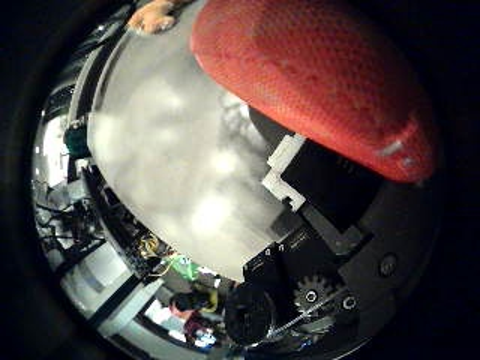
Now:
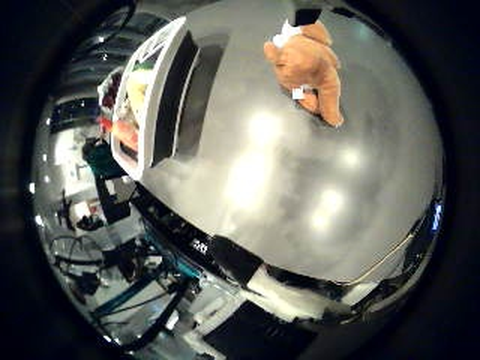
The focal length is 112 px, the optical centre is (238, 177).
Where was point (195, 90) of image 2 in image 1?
out of view
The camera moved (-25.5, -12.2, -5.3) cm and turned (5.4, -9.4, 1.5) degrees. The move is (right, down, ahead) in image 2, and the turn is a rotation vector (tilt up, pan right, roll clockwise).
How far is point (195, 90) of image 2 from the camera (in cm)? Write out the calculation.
Same point in image 1: out of view, so can't triangulate
Depth: about 22.4 cm
